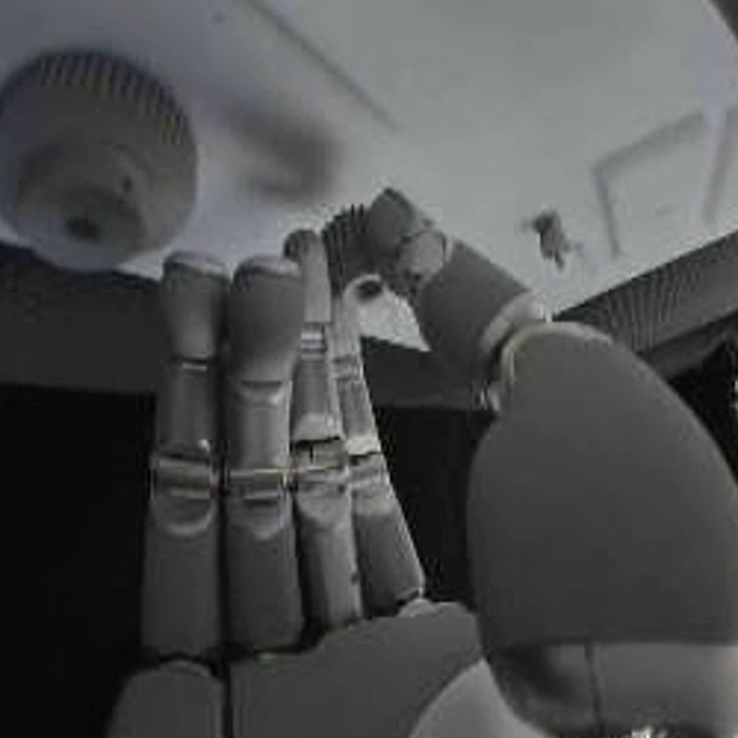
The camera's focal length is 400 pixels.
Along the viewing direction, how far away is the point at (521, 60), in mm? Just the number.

85

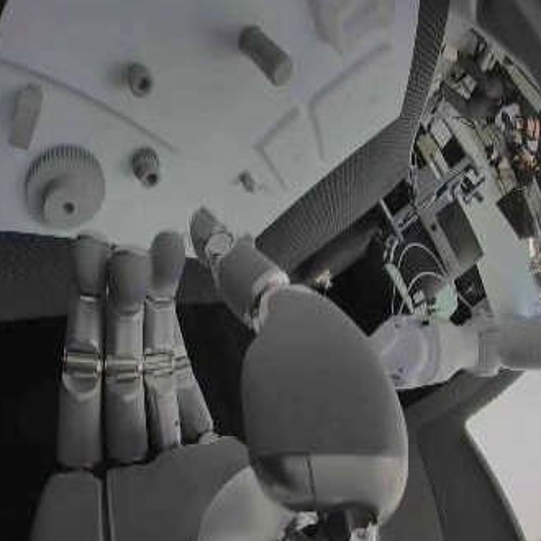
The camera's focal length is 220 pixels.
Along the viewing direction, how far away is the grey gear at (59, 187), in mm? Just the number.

95

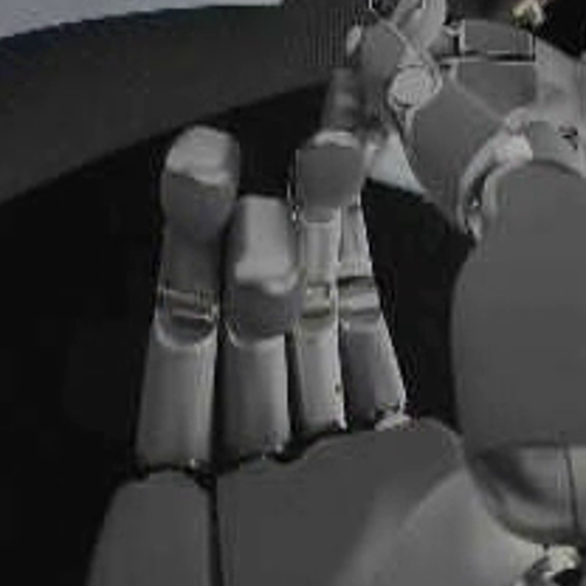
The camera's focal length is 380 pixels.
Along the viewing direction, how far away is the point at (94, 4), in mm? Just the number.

178

